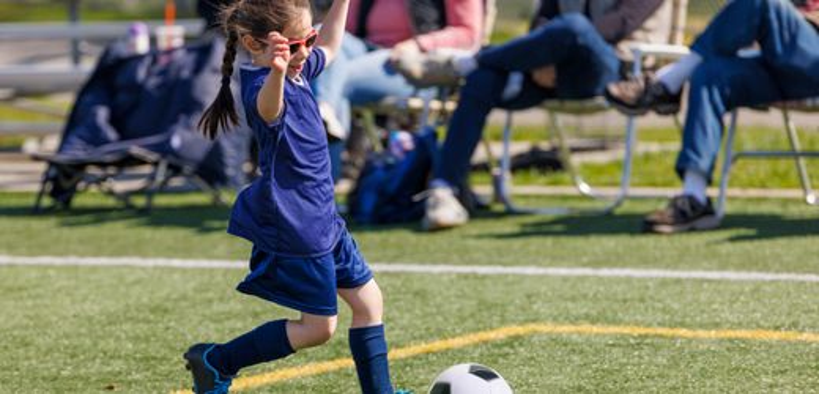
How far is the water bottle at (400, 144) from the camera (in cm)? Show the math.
Edges: (400, 130), (400, 159)
Physical size ≈ 16.1 cm
Size in the image = 159 - 130 = 29 px
Focal length ≈ 2500 px
Depth = focal length · physical size / size in the image = 2500 · 16.1 / 29 = 1387.9 cm
